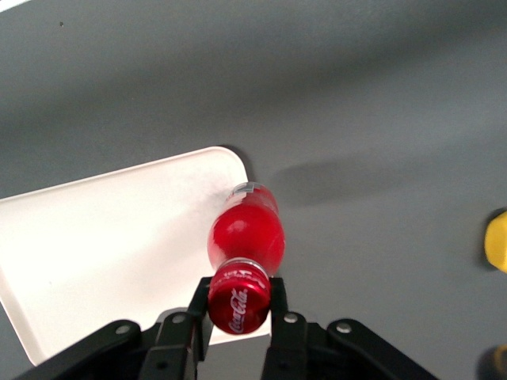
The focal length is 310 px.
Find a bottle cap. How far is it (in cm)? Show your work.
Location: (240, 286)
Endpoints: (239, 258), (239, 333)
Span in the image = 333 - 258 = 75 px
True span ≈ 3.1 cm
Depth = focal length * true span / span in the image = 310 * 3.1 / 75 = 12.8 cm
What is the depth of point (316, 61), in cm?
34.1
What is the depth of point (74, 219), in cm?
39.2
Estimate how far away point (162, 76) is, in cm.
34.8
